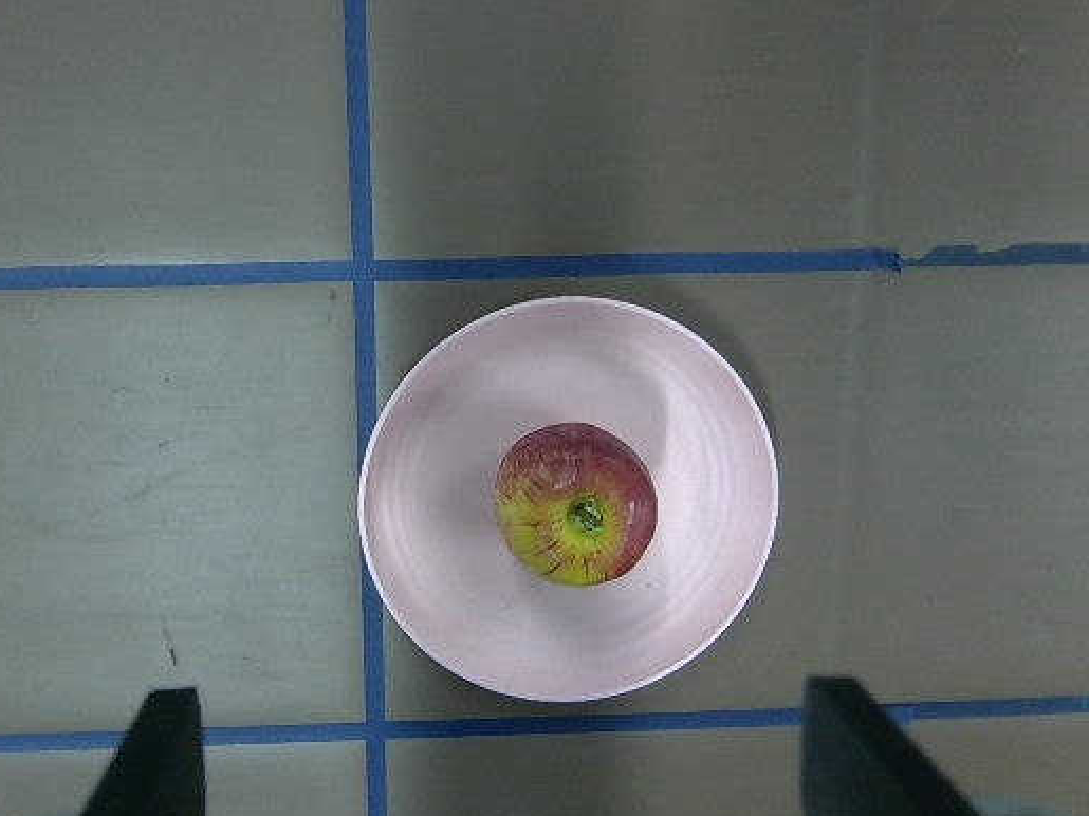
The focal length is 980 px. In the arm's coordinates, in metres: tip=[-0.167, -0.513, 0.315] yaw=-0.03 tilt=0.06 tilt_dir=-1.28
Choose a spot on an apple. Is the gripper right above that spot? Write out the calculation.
Apple: at (574, 489)
Going straight down, the gripper lands at: (431, 372)
Gap right in the image ≈ 0.059 m
Gap up in the image ≈ -0.042 m
Image right, in the arm's axes = (cos(yaw), sin(yaw)) = (cos(-0.03), sin(-0.03)) = (1.000, -0.030)
Image up, in the arm's axes = (-sin(yaw), cos(yaw)) = (0.030, 1.000)
Move = gap right × image right + gap up × image up = 0.059 × (1.000, -0.030) + (-0.042) × (0.030, 1.000) = (0.058, -0.044) m
Target = tip + move = (-0.167, -0.513) + (0.058, -0.044) = (-0.109, -0.557) m
Length of the move = √(0.058² + (-0.044)²) = 0.073 m
Lined up (within 0.02 m)? 0.073 ≥ 0.02, so no
